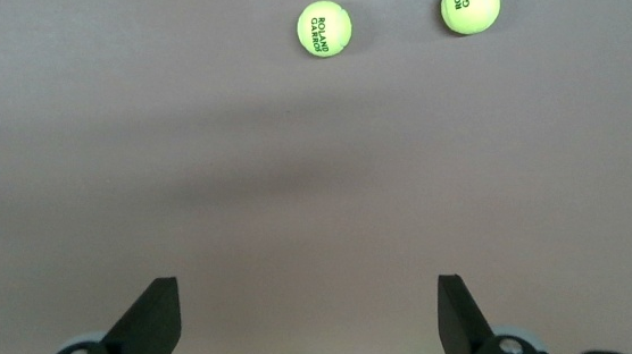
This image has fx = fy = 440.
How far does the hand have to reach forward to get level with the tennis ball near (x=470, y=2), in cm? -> 36.5
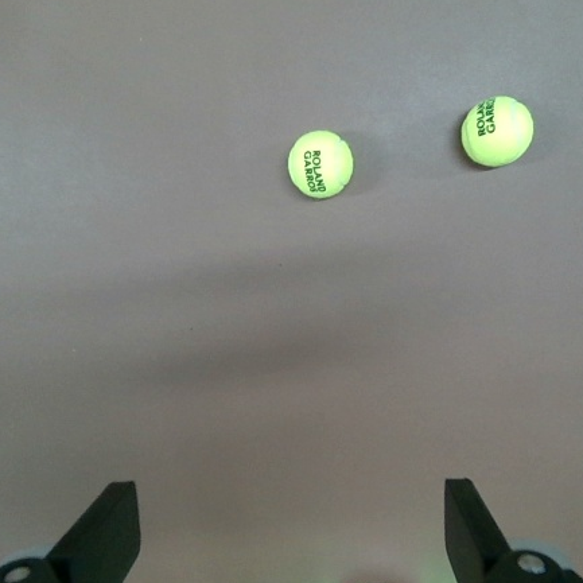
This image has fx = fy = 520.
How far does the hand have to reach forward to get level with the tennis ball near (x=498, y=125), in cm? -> 35.3
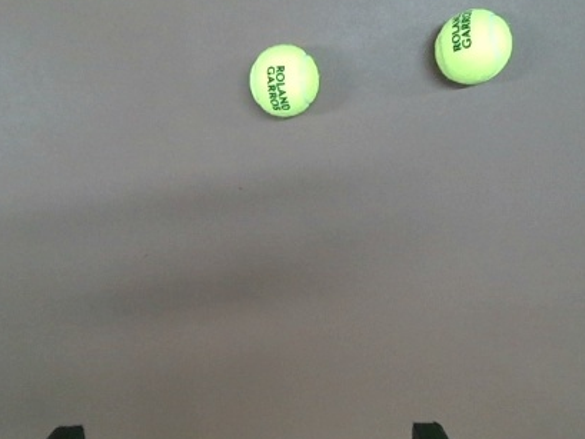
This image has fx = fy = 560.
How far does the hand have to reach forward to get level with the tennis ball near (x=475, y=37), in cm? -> 35.0
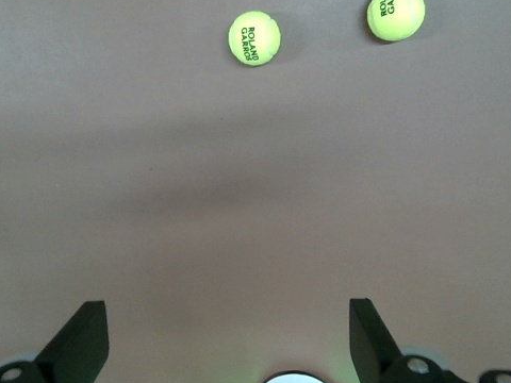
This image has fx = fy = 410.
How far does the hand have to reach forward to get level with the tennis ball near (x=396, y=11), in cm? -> 34.8
